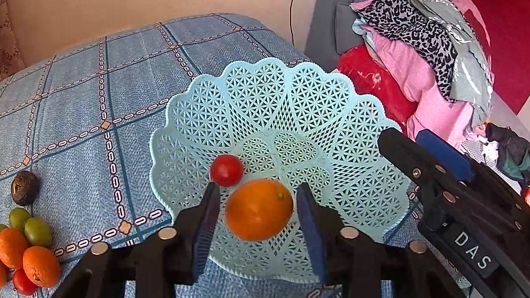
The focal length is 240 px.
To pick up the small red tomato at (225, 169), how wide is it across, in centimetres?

~2.9cm

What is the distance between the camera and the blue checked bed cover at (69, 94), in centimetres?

~26.0cm

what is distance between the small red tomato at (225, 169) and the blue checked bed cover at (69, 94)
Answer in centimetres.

~27.2cm

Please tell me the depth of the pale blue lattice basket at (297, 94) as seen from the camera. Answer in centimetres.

~25.8cm

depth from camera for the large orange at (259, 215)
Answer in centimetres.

~10.9cm

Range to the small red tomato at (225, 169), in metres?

~0.193m

